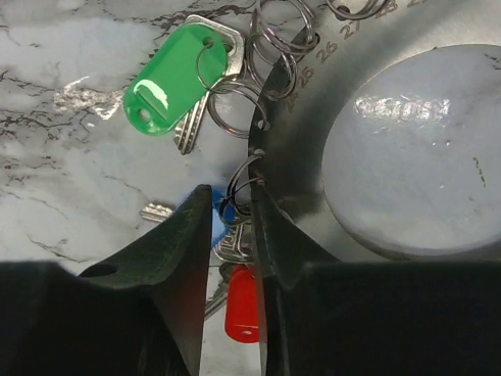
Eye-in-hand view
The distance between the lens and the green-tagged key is 140 mm.
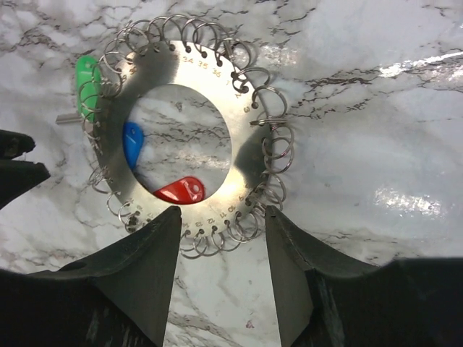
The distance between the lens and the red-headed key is 213 mm.
